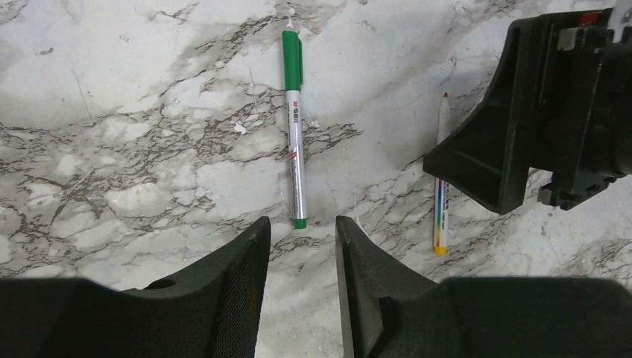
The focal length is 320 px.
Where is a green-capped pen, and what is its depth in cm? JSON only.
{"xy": [293, 51], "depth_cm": 22.8}
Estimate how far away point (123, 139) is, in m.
0.215
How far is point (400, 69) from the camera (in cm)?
25.9
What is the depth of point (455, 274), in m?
0.278
